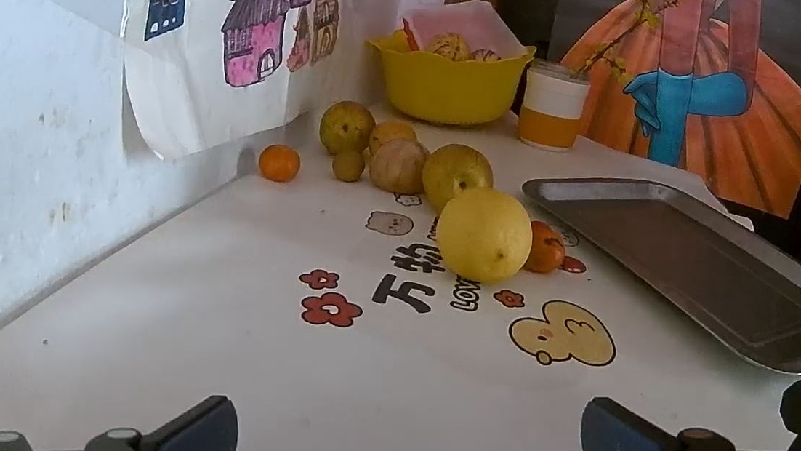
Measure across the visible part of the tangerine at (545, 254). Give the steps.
Actual size ≈ 3.1 cm
Endpoints: (542, 273), (550, 227)
Size in pixels = √((550 − 542)² + (273 − 227)²) = 47 px
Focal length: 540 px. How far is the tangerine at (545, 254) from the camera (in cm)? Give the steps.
Depth = focal length × actual size / size in pixels = 540 × 3.1 / 47 = 35.6 cm
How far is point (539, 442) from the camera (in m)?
0.208
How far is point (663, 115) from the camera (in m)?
0.918
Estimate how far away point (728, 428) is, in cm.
22.6
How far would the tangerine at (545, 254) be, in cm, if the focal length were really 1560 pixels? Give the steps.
Depth = focal length × actual size / size in pixels = 1560 × 3.1 / 47 = 102.9 cm
